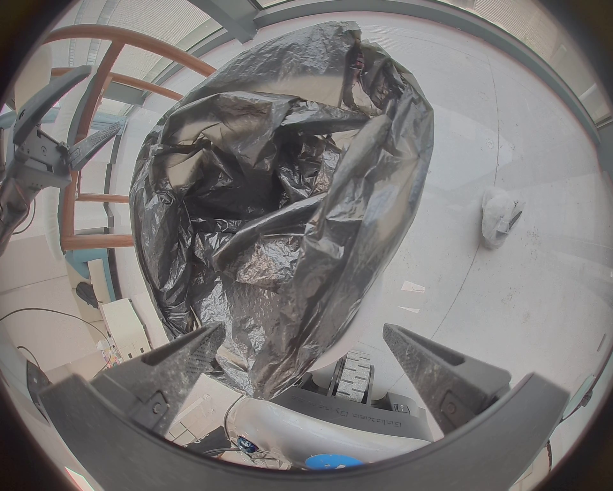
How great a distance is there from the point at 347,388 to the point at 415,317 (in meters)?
0.20

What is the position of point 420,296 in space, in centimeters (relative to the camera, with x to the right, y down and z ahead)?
(22.8, 10.0, 28.1)

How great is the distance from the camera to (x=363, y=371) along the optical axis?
255 mm

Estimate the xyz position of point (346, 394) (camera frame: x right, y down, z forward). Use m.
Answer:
(0.072, 0.265, 0.230)

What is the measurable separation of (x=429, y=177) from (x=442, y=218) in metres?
0.08

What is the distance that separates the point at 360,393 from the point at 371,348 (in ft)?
0.40

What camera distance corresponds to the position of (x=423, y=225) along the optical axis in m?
0.26

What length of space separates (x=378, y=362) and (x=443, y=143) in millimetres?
492

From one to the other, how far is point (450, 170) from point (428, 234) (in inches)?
5.04

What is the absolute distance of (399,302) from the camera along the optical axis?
0.30 metres

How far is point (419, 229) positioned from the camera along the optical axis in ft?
0.88

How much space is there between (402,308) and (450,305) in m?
0.10

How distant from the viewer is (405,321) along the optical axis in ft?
0.98

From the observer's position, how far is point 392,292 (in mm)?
301

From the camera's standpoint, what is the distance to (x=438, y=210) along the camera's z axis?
24.8 cm

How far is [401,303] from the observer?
297 millimetres

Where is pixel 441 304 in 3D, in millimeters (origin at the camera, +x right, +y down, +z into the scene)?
(273, 117, 265)

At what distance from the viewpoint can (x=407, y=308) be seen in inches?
11.56
